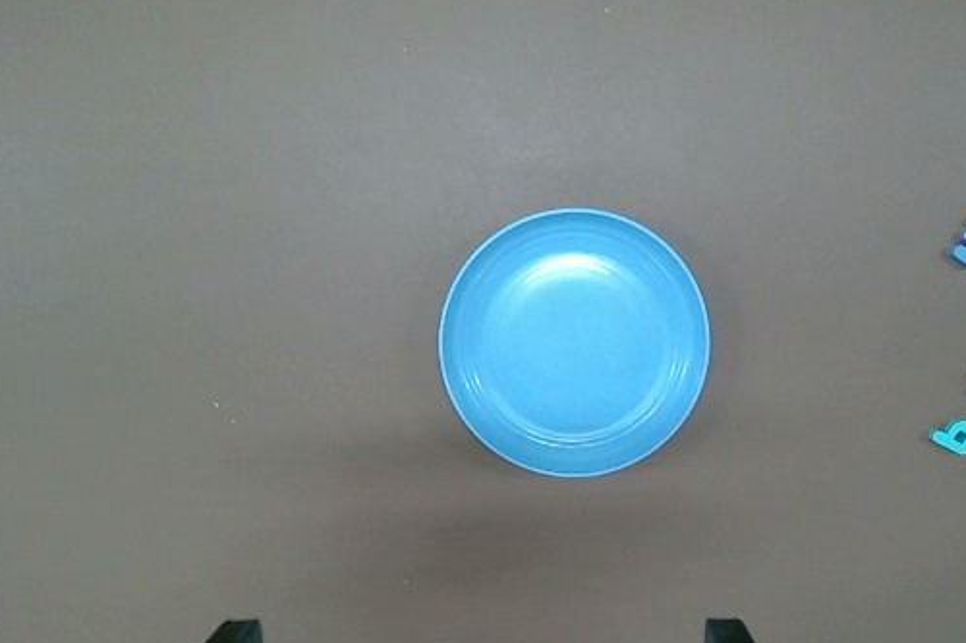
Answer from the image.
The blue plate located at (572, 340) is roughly 19.6 cm across.
